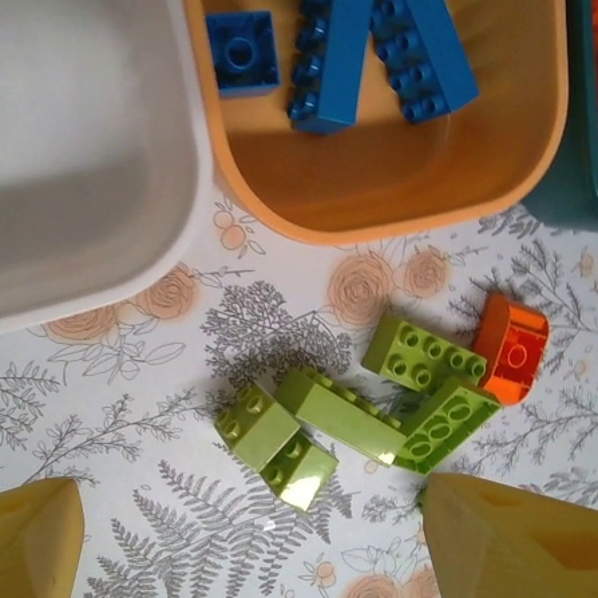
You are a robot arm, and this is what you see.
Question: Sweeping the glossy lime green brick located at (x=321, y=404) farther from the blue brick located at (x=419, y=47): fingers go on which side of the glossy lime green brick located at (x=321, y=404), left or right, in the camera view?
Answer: Right

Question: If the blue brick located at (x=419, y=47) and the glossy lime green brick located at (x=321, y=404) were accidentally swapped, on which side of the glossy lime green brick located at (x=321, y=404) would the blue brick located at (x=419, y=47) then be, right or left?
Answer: Left

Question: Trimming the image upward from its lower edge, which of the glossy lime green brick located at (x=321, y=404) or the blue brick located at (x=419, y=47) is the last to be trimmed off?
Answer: The blue brick

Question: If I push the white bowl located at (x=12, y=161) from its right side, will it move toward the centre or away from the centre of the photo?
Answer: Away from the centre

